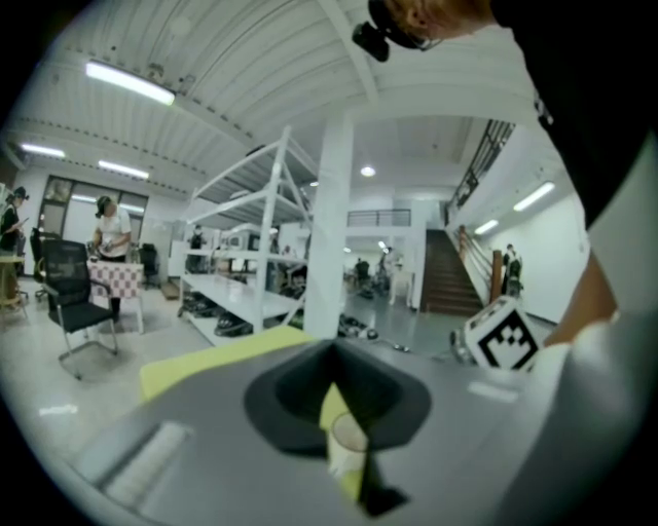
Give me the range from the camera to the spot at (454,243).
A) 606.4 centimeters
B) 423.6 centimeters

B

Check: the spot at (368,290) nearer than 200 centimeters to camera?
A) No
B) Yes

A

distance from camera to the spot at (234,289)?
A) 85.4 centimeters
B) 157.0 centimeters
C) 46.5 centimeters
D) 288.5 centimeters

B

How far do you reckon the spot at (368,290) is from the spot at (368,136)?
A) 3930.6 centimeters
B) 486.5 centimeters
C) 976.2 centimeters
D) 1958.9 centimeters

B

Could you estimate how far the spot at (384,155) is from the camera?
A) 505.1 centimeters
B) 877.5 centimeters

A

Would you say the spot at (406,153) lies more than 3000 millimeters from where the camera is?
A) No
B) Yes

B

